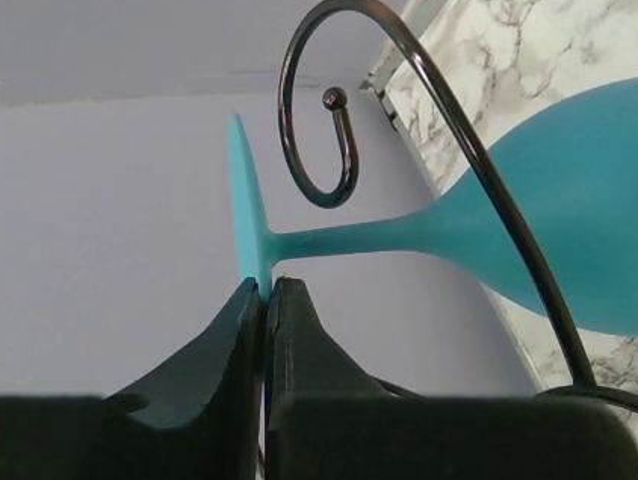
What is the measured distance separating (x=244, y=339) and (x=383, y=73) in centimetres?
58.4

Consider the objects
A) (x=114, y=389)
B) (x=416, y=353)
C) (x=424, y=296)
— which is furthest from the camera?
(x=424, y=296)

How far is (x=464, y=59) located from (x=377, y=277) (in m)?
0.21

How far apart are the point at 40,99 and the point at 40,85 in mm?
16

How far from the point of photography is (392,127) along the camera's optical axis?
25.95 inches

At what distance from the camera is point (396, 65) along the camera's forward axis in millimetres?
626

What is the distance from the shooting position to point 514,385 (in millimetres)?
555

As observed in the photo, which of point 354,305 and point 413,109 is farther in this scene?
point 413,109

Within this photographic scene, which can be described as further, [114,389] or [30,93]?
[30,93]

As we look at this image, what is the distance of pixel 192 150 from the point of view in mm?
547

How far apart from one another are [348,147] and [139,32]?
0.42 meters

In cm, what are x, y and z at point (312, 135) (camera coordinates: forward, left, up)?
(61.8, 0.7, 10.9)

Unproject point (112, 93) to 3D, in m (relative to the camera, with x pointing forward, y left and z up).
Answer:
(0.535, 0.190, 0.135)

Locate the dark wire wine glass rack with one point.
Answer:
(340,2)

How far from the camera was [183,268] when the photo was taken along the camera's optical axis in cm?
48.2

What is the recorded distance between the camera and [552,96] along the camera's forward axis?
464 millimetres

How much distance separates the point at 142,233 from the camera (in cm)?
48.3

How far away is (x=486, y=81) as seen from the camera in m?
0.52

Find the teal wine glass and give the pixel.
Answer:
(628,227)
